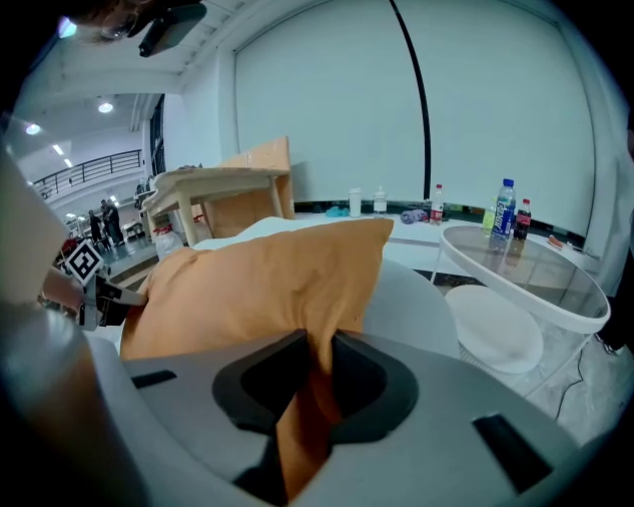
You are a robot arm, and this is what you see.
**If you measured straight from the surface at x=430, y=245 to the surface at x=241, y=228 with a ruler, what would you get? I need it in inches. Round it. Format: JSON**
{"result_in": 60}

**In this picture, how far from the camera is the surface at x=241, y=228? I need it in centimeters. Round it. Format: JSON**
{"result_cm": 137}

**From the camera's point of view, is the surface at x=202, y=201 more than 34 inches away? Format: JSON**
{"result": true}

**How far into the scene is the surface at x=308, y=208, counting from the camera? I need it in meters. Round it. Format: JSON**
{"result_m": 1.34}

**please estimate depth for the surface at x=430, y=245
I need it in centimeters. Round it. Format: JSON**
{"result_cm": 75}

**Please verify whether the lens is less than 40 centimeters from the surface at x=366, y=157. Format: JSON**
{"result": false}

